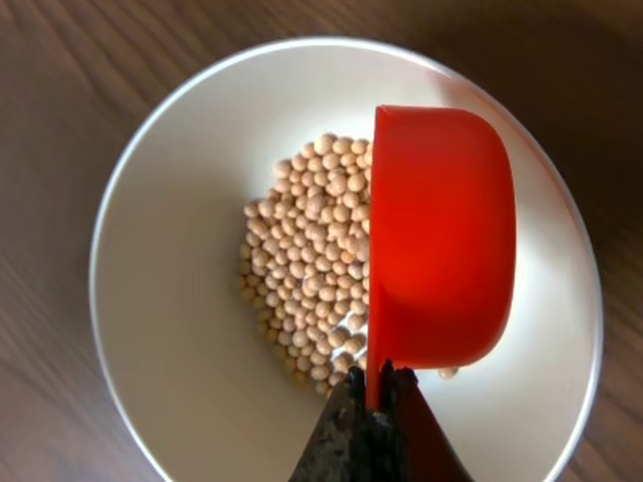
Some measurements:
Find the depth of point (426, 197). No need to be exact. 10 centimetres
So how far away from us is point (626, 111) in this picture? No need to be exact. 21 centimetres
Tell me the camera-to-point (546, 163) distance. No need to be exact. 13 centimetres
